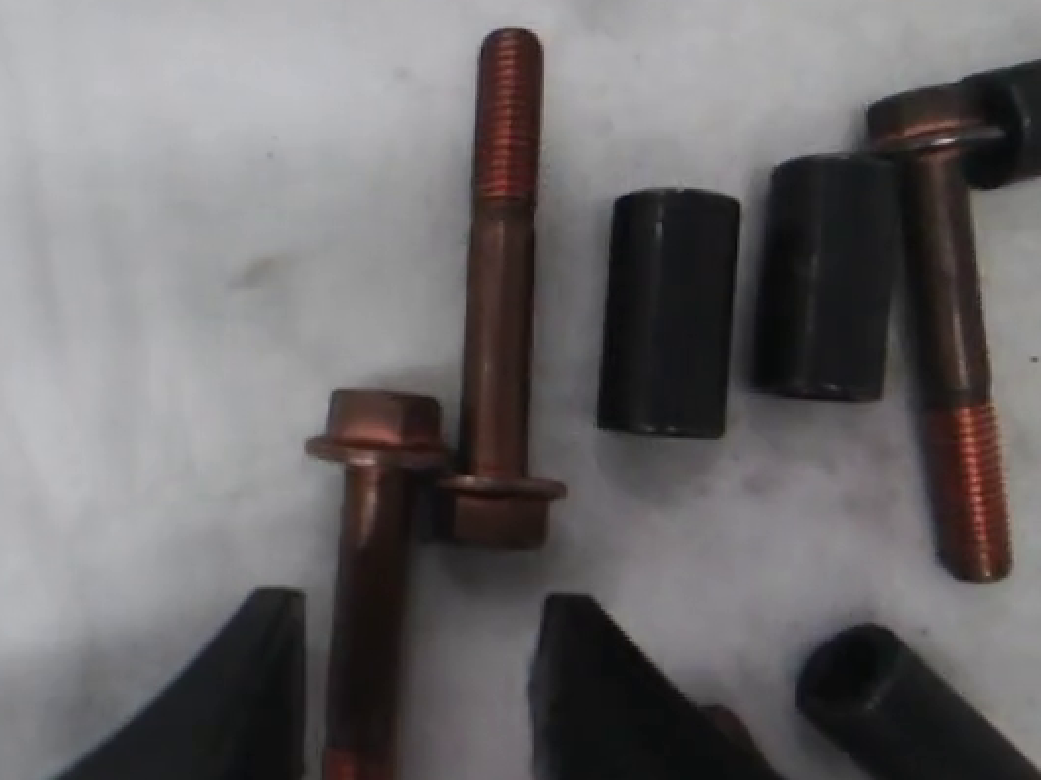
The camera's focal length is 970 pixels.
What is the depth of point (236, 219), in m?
0.142
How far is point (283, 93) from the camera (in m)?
0.144
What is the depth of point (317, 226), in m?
0.143
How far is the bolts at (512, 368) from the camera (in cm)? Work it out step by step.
Physical size ≈ 7.3 cm
Edges: (496, 548), (541, 47)
Size in the image = √((541 − 496)² + (548 − 47)²) = 503 px
Distance = focal length × physical size / size in the image = 970 × 7.3 / 503 = 14.1 cm
